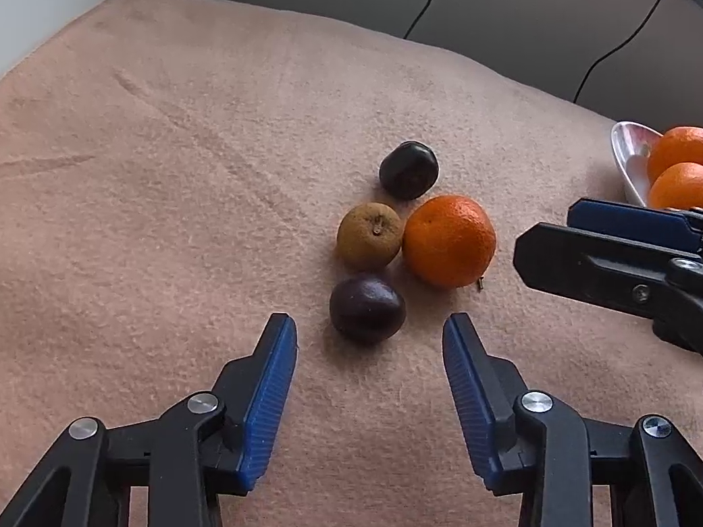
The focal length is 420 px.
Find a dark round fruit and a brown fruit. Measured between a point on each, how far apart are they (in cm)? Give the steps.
Dark round fruit: pixel (365, 306), depth ≈ 13.2 cm
Brown fruit: pixel (369, 235), depth ≈ 15.2 cm
Offset in the image plane ≈ 2.2 cm
Depth offset = 15.2 - 13.2 = 2.0 cm
Distance = sqrt(offset in the image plane^2 + depth offset^2) = sqrt(2.2^2 + 2.0^2) = 3.0 cm
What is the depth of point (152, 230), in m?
0.144
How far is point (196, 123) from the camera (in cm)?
18.7
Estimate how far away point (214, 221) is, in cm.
15.6
